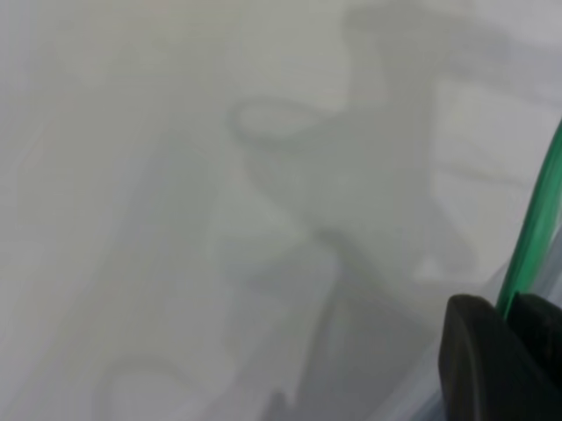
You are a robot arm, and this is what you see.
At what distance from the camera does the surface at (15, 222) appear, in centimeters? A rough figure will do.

26 cm

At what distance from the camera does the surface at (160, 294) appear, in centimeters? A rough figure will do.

25 cm

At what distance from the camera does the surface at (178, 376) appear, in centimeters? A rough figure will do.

23 cm

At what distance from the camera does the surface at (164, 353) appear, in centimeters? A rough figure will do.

24 cm

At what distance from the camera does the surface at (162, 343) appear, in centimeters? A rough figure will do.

24 cm

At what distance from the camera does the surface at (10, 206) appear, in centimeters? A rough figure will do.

26 cm

